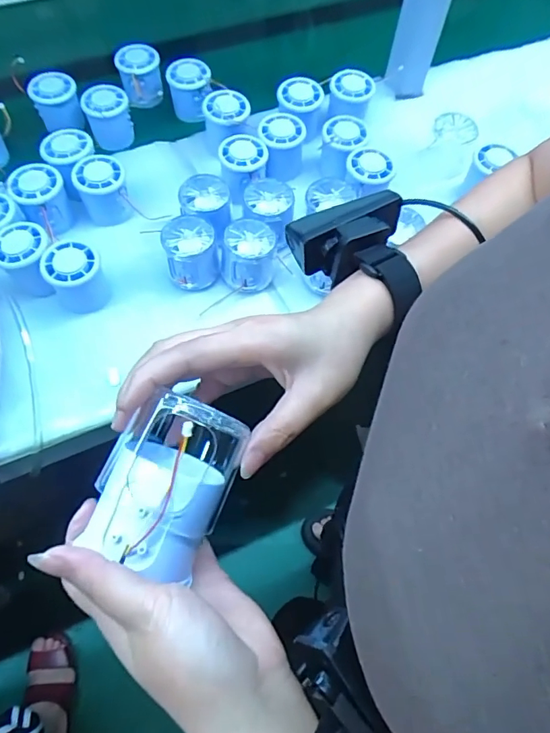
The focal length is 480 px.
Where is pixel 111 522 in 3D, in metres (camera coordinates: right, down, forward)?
(-0.070, 0.067, 0.207)

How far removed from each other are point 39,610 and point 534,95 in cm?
139.6

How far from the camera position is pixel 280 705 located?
7.49 inches

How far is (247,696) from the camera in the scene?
182mm

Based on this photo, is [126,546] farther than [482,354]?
Yes

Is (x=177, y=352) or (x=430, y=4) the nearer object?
(x=177, y=352)

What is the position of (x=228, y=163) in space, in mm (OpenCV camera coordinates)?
(-52, -225, 534)

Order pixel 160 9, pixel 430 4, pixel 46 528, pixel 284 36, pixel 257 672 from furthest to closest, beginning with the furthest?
pixel 46 528, pixel 160 9, pixel 284 36, pixel 430 4, pixel 257 672

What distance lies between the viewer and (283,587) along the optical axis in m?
1.028

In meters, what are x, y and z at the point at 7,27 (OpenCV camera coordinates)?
(-0.444, -0.561, 0.798)

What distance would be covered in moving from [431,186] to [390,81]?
0.162 metres

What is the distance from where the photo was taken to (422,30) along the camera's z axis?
0.633 meters

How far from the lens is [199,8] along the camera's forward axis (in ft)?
2.813

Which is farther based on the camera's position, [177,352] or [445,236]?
[445,236]

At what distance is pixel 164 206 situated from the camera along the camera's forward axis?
0.567m

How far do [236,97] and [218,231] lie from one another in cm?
18.9

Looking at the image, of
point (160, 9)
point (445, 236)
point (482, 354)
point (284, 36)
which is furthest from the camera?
point (160, 9)

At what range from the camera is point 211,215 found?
1.649ft

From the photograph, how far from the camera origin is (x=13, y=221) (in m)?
0.487

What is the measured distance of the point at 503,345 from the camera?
0.535ft

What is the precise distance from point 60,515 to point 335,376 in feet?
3.141

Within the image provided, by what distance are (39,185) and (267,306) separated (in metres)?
0.272
